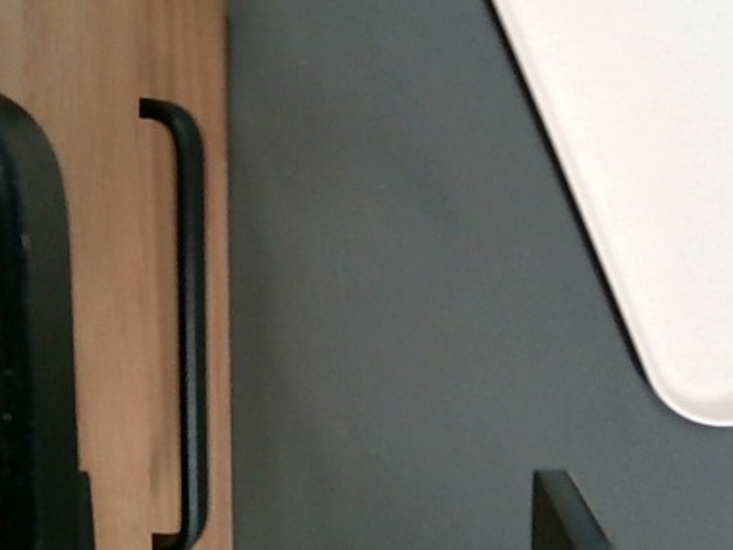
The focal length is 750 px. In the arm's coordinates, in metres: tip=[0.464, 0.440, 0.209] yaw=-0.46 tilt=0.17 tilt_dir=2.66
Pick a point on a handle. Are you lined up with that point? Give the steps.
Handle: pixel (170, 549)
Going straight down, the gripper lands at: (411, 279)
Gap right in the image ≈ -0.075 m
Gap up in the image ≈ -0.075 m
Image right, in the arm's axes = (cos(yaw), sin(yaw)) = (cos(-0.46), sin(-0.46)) = (0.896, -0.444)
Image up, in the arm's axes = (-sin(yaw), cos(yaw)) = (0.444, 0.896)
Move = gap right * image right + gap up * image up = -0.075 * (0.896, -0.444) + (-0.075) * (0.444, 0.896) = (-0.100, -0.034) m
Target = tip + move = (0.464, 0.440) + (-0.100, -0.034) = (0.364, 0.406) m
Length of the move = sqrt((-0.100)^2 + (-0.034)^2) = 0.106 m
Lined up (within 0.02 m)? 0.106 >= 0.02, so no
